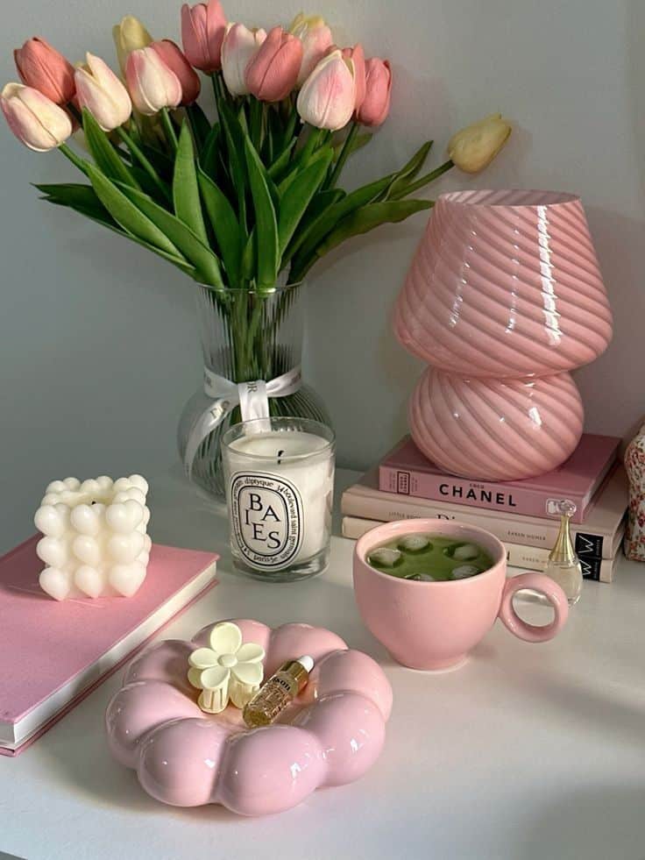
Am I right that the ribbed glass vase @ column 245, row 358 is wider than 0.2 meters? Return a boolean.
False
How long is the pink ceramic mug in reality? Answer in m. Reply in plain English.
0.137 meters or so.
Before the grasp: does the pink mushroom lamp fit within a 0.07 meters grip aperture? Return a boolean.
False
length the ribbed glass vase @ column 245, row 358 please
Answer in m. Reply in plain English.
That's around 0.173 meters.
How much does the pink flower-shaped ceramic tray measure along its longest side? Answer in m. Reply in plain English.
Best guess, 0.164 meters.
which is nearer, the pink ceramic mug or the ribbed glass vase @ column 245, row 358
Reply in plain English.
The pink ceramic mug, by the look of it.
